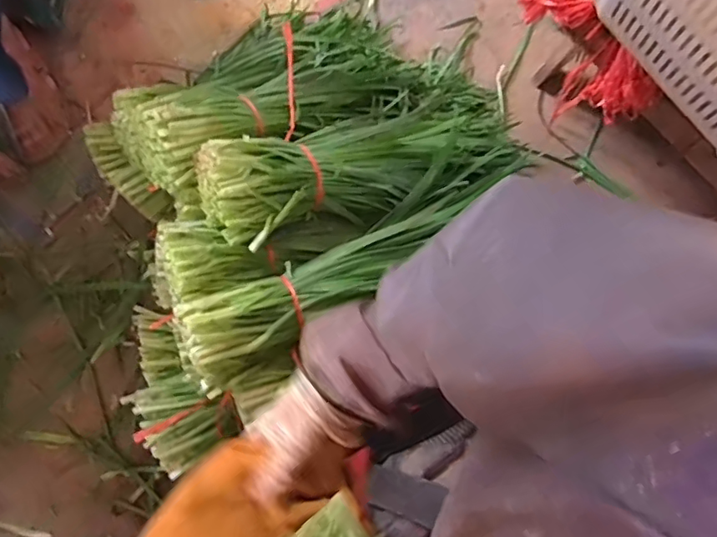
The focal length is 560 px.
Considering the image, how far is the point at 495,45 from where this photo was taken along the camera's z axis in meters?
1.079

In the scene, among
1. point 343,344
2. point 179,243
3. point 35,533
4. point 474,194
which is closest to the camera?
point 343,344

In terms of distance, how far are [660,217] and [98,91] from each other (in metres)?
1.071

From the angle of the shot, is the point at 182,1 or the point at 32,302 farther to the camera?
the point at 182,1

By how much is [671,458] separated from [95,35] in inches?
46.11

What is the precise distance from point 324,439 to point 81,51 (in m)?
0.944

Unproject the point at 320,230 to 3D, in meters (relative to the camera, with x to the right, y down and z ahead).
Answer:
(-0.048, -0.047, 0.694)

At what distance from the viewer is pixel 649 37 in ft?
1.889

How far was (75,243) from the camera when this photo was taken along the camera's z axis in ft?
3.169

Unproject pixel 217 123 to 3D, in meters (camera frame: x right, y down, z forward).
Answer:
(-0.169, -0.173, 0.665)

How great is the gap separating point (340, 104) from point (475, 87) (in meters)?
0.346

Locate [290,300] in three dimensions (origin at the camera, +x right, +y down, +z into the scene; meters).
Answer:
(-0.072, 0.034, 0.595)

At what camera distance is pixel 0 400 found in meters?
0.921

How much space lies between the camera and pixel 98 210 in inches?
38.84

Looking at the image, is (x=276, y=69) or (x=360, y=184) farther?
(x=276, y=69)

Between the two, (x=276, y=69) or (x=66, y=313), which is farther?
(x=66, y=313)

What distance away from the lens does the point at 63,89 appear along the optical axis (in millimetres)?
1036

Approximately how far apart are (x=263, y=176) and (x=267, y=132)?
12.5 cm

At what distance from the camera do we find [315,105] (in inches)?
30.03

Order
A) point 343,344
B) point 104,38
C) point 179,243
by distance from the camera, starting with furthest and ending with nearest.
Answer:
1. point 104,38
2. point 179,243
3. point 343,344

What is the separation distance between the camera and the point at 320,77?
82.8 centimetres

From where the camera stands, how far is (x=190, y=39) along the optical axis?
108.9 centimetres

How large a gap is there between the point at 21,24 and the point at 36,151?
0.232 metres
